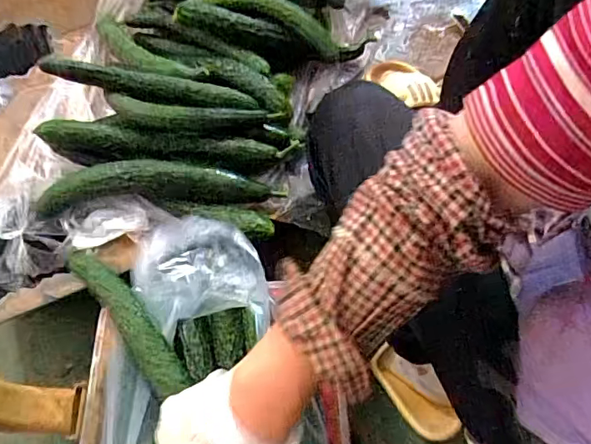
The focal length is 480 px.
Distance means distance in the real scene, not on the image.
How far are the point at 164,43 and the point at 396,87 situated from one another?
420 millimetres

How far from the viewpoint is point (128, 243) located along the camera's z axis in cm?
69.2

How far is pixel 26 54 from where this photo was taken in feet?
3.089

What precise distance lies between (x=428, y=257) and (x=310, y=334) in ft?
0.277

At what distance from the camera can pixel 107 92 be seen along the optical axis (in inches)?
27.98

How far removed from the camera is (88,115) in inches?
31.46

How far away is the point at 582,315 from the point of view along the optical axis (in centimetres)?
29.9

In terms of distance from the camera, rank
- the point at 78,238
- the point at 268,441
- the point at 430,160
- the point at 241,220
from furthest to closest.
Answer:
the point at 78,238
the point at 241,220
the point at 268,441
the point at 430,160

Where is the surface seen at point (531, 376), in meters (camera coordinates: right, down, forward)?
(0.150, 0.099, 0.307)

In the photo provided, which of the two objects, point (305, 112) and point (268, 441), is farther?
point (305, 112)

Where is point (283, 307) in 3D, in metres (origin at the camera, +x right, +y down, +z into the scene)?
(-0.008, 0.054, 0.304)

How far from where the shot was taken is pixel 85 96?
2.618 feet

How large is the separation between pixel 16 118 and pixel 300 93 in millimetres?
480

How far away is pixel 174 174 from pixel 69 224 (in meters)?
0.191

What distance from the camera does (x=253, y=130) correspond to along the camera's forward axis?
70.2 centimetres

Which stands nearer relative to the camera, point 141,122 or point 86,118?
point 141,122

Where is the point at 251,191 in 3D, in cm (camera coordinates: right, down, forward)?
(-6.2, -4.3, 67.5)

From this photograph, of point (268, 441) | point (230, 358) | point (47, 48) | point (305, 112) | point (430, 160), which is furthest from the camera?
point (47, 48)

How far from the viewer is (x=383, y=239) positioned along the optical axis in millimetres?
286

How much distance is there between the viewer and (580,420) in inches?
10.65

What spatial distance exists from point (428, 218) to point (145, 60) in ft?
2.098

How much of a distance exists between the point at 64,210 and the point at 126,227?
120 millimetres

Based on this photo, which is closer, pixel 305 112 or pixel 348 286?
pixel 348 286
